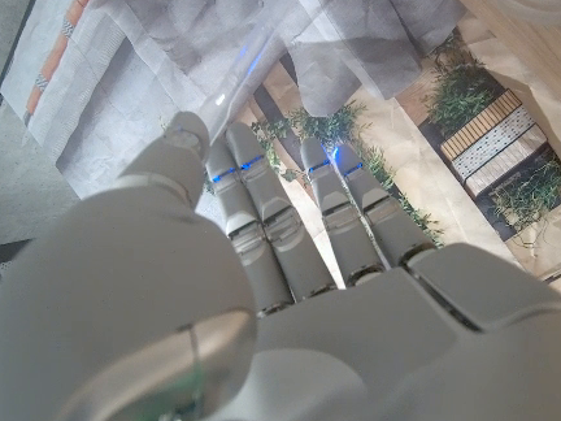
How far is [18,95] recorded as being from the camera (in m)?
0.863

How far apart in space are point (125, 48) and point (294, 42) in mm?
379

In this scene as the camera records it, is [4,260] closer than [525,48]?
No

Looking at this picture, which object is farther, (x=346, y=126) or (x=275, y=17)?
(x=275, y=17)

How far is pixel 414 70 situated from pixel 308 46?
204 mm

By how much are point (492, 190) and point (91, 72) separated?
857 millimetres

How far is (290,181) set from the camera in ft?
1.749

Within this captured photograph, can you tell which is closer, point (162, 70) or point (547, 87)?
point (547, 87)

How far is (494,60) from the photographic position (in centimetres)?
39.4

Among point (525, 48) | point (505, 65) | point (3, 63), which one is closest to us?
point (525, 48)

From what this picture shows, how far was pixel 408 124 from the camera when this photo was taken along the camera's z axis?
0.435 meters

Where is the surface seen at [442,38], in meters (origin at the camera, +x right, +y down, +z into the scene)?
(0.247, -0.240, 0.421)

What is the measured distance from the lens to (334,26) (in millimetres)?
510

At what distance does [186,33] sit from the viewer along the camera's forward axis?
0.617 m

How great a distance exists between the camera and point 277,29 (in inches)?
21.57

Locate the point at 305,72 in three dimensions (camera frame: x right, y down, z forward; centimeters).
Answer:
(4.9, -22.9, 52.9)

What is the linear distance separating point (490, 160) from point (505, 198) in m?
0.056

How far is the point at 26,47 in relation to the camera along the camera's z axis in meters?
0.823

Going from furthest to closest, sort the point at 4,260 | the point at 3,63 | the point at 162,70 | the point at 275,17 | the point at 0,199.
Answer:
the point at 4,260 > the point at 0,199 > the point at 3,63 > the point at 162,70 > the point at 275,17

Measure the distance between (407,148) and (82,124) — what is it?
2.453 ft

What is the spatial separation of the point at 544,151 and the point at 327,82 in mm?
342

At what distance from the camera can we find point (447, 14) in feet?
1.372

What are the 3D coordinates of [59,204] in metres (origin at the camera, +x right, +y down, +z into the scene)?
(-0.957, -0.021, 1.404)
